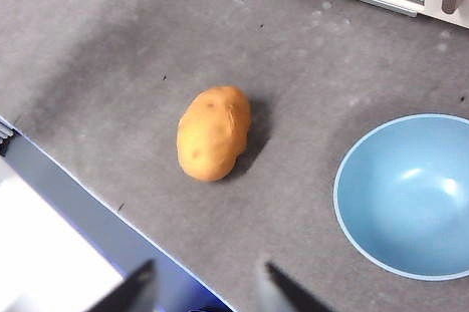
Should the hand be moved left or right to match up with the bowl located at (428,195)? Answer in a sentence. The side of the gripper that the bowl located at (428,195) is on is the right.
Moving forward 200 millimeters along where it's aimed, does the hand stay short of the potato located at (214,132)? yes
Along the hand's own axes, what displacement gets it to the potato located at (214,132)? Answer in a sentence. Go 0.2 inches to the right, 1.2 inches down and 10.8 inches forward.
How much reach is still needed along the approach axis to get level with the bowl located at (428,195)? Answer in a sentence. Only counting the approach direction, the bowl located at (428,195) is forward of the fingertip plane by 8.6 inches.
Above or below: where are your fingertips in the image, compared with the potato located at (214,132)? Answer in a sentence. In the image, the fingertips are below the potato located at (214,132).
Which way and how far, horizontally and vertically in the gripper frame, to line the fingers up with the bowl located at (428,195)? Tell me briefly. It's 6.9 inches to the right and 2.6 inches down.
